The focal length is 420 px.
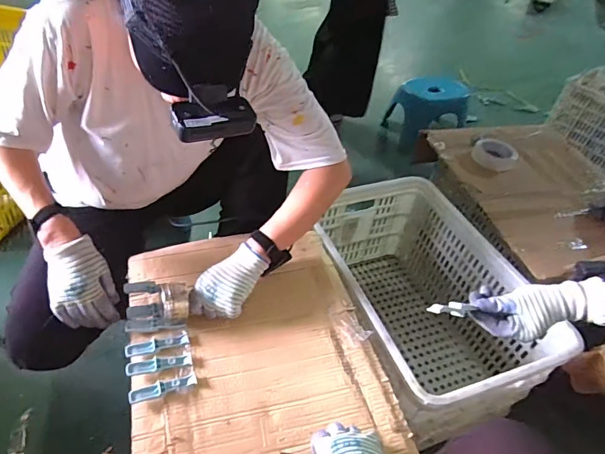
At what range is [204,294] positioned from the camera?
0.69 m

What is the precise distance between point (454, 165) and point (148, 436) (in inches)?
39.63

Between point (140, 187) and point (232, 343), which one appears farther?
point (140, 187)

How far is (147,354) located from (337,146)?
49.0 cm

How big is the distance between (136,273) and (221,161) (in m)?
0.30

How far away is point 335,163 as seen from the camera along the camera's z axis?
78.5cm

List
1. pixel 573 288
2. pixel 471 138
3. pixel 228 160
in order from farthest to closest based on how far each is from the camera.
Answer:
1. pixel 471 138
2. pixel 228 160
3. pixel 573 288

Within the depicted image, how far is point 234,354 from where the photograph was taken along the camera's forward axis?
0.69 m

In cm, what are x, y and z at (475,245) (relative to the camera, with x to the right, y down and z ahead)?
(38.7, 4.2, 98.7)

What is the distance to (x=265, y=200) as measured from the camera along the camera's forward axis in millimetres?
906

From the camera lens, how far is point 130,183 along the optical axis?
0.78m

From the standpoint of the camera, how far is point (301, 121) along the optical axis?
2.447 ft

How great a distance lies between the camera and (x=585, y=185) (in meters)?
1.27

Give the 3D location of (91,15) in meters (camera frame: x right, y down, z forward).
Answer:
(-0.301, -0.301, 0.583)

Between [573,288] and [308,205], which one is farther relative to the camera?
[308,205]

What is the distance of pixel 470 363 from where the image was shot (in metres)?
1.05

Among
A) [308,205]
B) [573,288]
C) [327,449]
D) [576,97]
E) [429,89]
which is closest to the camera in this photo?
[327,449]

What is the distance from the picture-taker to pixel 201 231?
1245 mm

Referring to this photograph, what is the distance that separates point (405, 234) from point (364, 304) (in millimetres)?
481

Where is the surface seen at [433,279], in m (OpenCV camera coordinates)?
(0.342, 0.140, 1.148)

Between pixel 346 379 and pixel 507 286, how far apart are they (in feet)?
1.48

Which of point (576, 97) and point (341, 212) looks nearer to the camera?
point (341, 212)

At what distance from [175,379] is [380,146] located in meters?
1.61
